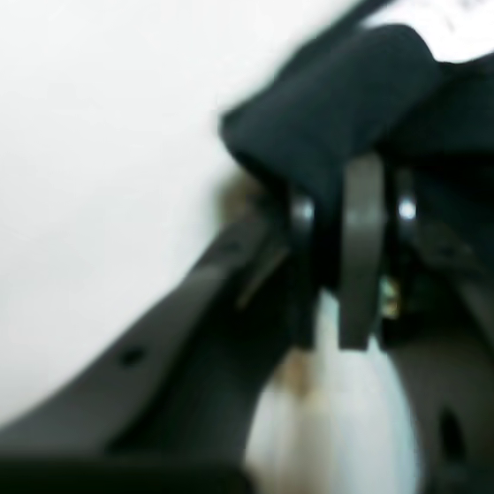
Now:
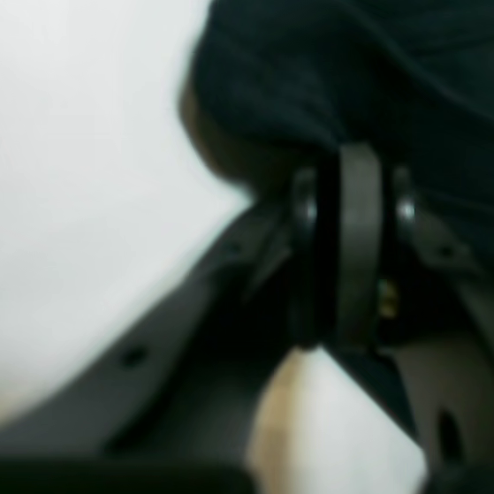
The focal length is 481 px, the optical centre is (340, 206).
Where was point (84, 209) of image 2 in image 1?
[72, 328]
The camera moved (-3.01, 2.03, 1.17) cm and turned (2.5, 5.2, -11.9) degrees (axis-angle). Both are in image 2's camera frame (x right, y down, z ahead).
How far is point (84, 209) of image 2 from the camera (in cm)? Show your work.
In image 1: (72, 328)
Lens distortion: small
Without the rotation = (72, 328) rotated by (-2.5, -5.2, 11.9) degrees = (-15, 291)
Disparity in x = -15 - 84 = -99 px
Pixels from centre = -15 - 340 = -355 px
Depth = (focal length * move right - pixels from centre * move ahead) / disparity = (481 * (-3.01) - (-355) * 1.17) / (-99) = (-1447.81 - (-415.35)) / (-99) = -1032.46 / (-99) = 10.4 cm
